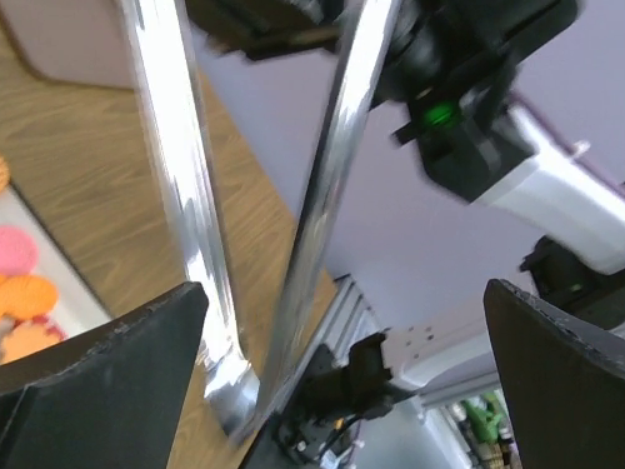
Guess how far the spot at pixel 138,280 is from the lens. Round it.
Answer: That's 51 centimeters.
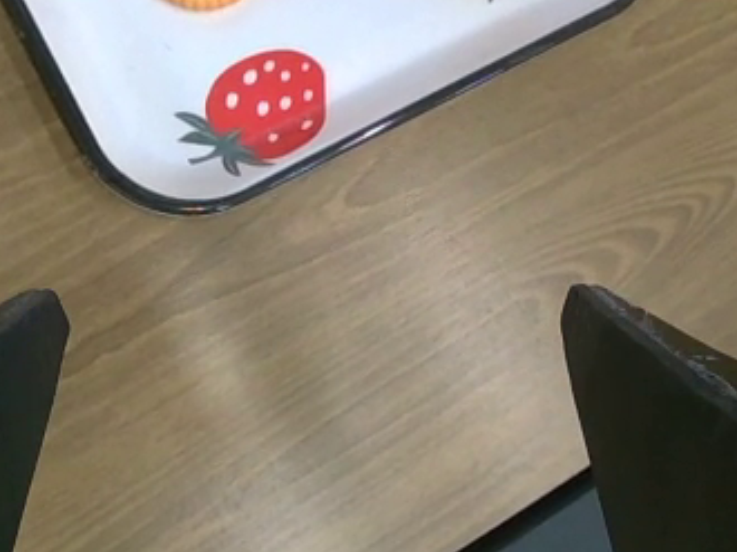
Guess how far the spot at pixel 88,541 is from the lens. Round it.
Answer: That's 32 centimeters.
